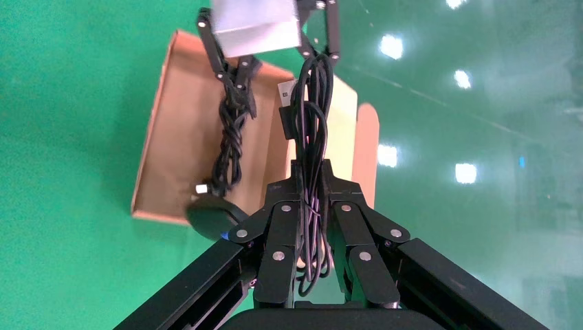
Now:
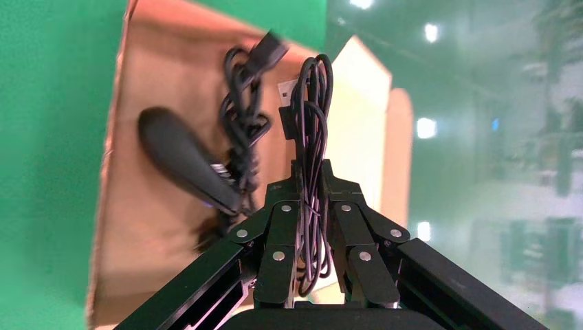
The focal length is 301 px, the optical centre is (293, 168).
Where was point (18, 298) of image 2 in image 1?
[108, 200]
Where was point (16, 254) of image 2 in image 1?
[110, 175]
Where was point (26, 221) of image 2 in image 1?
[116, 159]
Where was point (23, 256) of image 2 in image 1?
[113, 178]
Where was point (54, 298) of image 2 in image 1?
[125, 204]
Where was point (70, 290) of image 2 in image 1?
[133, 202]
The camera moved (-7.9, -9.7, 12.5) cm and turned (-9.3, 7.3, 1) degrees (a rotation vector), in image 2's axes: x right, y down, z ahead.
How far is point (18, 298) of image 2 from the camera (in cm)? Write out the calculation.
Same point in image 1: (108, 200)
Lens distortion: small
With the camera's turn undone = (108, 200) rotated by (9.3, -7.3, -1) degrees = (52, 156)
Shift in y = 156 - 298 = -142 px
Pixels from centre = 156 - 168 = -12 px
Depth = (focal length · move down - pixels from centre · move ahead) / shift = (301 · (-9.7) - (-12) · 12.5) / (-142) = (-2919.7 - (-150)) / (-142) = -2769.7 / (-142) = 19.5 cm
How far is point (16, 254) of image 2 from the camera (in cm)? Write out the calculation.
Same point in image 1: (110, 175)
Lens distortion: small
With the camera's turn undone = (110, 175) rotated by (9.3, -7.3, -1) degrees = (50, 128)
Shift in y = 128 - 254 = -126 px
Pixels from centre = 128 - 168 = -40 px
Depth = (focal length · move down - pixels from centre · move ahead) / shift = (301 · (-9.7) - (-40) · 12.5) / (-126) = (-2919.7 - (-500)) / (-126) = -2419.7 / (-126) = 19.2 cm
